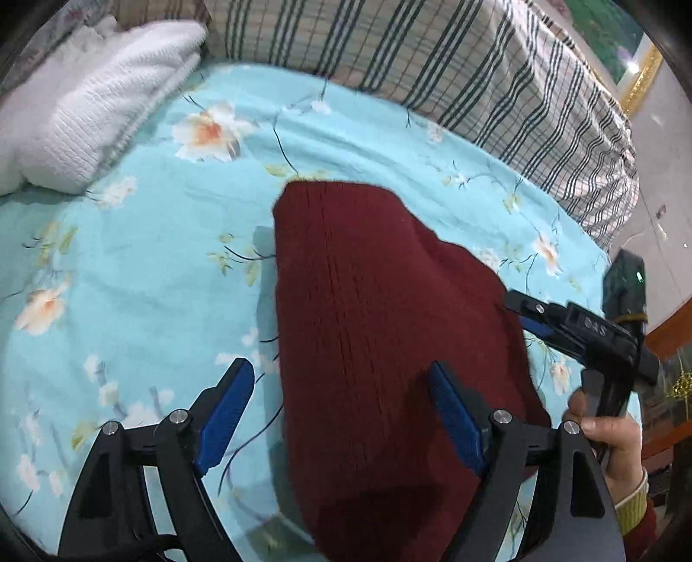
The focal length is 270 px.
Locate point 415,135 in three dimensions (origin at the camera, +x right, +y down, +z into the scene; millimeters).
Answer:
(119, -244, 359)

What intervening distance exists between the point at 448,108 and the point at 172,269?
0.460 meters

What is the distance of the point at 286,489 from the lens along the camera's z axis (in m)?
0.127

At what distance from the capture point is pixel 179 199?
190mm

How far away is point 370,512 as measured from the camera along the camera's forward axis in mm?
89

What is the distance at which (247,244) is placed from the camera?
19.8 cm

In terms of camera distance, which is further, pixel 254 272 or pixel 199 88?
pixel 199 88

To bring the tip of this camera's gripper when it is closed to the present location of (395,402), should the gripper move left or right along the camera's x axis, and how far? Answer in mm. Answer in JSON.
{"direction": "right", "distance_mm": 25}

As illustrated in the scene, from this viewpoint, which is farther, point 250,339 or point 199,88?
point 199,88

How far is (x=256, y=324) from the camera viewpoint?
0.173 metres

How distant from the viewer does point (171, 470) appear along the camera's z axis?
4.7 centimetres

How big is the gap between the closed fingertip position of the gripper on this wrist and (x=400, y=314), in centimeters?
3.9

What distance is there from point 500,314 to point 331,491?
0.197 meters

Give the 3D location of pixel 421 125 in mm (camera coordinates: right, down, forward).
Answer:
(133, -268, 359)

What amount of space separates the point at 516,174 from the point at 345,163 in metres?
0.379

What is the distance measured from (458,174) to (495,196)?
9.0 centimetres

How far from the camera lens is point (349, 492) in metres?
0.095

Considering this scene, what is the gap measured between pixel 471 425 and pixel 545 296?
397 millimetres

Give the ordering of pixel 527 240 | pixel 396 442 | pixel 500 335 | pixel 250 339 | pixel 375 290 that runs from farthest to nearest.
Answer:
pixel 527 240 > pixel 500 335 > pixel 250 339 > pixel 375 290 > pixel 396 442

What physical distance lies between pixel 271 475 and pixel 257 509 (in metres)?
0.026

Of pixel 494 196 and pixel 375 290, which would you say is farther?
pixel 494 196

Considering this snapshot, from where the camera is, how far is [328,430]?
0.112 metres

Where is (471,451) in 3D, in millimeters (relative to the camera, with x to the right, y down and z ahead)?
(42, 52, 67)

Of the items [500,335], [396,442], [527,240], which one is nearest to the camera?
[396,442]

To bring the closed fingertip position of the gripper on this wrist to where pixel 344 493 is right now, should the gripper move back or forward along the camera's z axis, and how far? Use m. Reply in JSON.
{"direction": "back", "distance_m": 0.035}

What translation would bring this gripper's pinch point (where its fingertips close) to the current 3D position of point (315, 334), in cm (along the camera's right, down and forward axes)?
(-1.2, -1.2, 0.3)

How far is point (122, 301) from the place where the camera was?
0.137m
